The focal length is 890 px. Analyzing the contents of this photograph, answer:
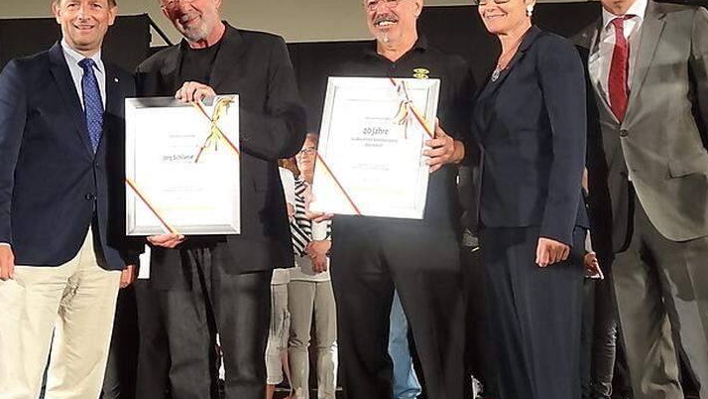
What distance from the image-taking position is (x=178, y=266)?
2.62m

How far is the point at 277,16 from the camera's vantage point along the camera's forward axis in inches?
290

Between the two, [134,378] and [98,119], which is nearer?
[98,119]

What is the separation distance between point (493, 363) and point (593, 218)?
1.79ft

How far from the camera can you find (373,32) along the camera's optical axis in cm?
265

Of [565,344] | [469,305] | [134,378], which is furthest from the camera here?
[134,378]

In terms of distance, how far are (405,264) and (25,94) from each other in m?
1.17

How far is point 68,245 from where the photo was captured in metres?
2.48

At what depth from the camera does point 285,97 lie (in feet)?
8.77

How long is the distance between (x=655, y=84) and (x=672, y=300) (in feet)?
1.97

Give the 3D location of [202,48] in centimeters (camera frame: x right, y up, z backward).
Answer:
(-46, 46, -270)

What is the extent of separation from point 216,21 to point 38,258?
0.87m

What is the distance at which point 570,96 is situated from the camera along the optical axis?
7.58 feet

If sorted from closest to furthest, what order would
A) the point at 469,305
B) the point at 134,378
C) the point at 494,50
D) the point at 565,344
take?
the point at 565,344 → the point at 469,305 → the point at 134,378 → the point at 494,50

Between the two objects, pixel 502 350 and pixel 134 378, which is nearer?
pixel 502 350

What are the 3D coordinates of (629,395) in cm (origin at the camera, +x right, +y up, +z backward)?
(176, -125, -575)

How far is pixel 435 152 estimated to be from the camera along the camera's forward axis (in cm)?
242

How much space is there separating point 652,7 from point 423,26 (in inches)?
173

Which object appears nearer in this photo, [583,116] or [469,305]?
[583,116]

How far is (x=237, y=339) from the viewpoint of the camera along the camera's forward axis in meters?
2.55

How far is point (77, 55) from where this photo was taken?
2621mm

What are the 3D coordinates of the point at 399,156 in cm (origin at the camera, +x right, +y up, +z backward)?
(12, 12, -243)

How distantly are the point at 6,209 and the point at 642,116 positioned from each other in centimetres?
176
